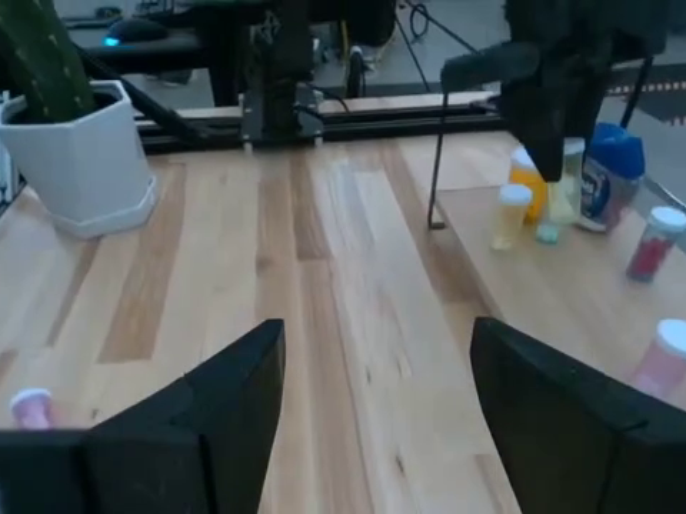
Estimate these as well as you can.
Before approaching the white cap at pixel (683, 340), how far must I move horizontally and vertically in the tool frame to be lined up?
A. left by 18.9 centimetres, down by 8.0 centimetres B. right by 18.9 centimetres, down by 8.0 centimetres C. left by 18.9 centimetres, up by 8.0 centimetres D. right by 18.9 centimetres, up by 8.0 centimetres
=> B. right by 18.9 centimetres, down by 8.0 centimetres
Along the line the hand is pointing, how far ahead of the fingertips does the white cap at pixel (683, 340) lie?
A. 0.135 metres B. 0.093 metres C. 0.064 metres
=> A. 0.135 metres
